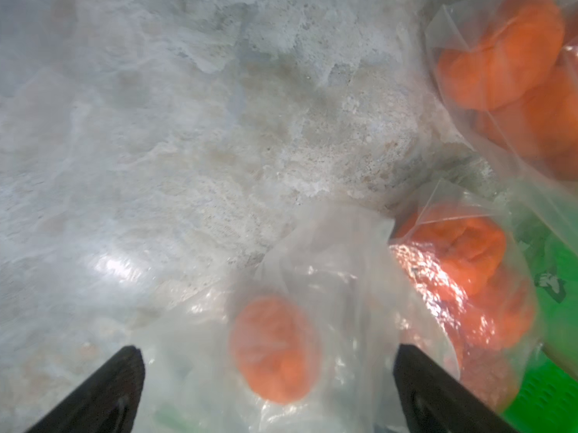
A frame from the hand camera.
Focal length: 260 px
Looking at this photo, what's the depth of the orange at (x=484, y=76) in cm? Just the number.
17.0
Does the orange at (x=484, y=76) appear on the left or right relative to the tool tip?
right
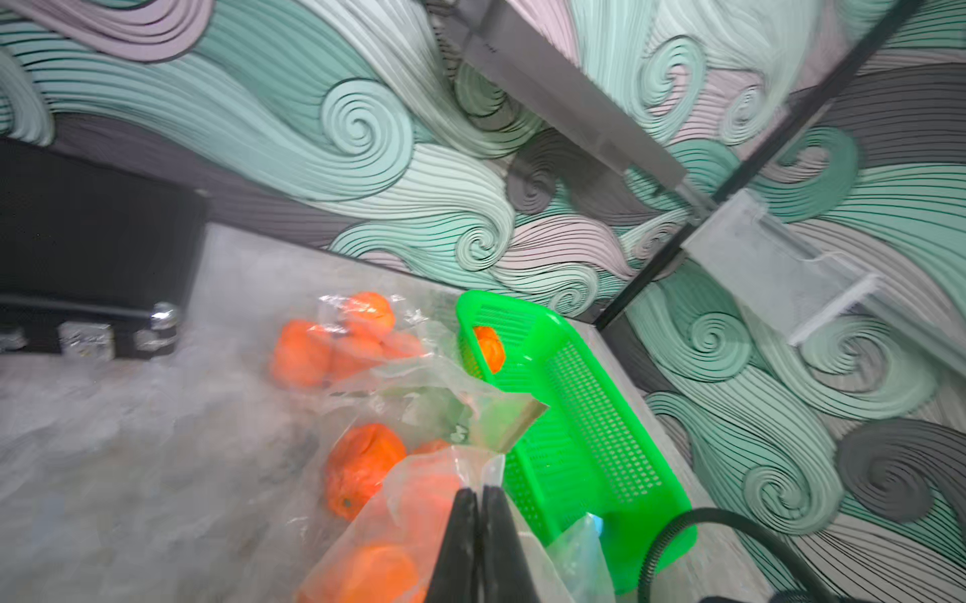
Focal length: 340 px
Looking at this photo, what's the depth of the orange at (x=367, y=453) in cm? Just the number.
29.3
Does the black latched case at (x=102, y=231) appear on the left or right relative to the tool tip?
left
